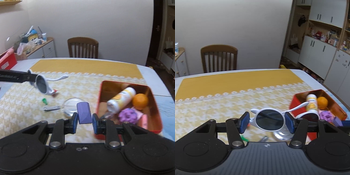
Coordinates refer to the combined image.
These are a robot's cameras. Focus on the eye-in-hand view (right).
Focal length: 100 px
the point at [214, 17] distance to camera:
77.9 cm
estimated depth of the point at [188, 118]:
26.2 cm
the box near [339, 109] to the point at [214, 17] straight line:
125.7 cm
the box near [339, 109] z distance from camera:
32.1 cm
the point at [293, 64] to the point at [261, 6] straight line:
216.8 cm
closer to camera (the point at [333, 21] vs the point at [249, 99]):
the point at [249, 99]
nearest to cam (the point at [293, 64]|the point at [310, 22]):
the point at [310, 22]
